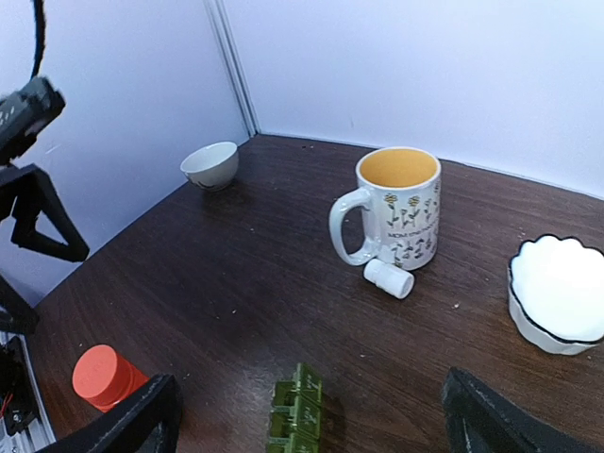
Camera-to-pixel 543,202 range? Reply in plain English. Looking through the camera, pixel 543,202 is about 15.4 inches away.
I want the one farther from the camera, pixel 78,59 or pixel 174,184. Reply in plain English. Of pixel 78,59 and pixel 174,184, the camera is farther from pixel 174,184.
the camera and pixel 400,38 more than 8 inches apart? yes
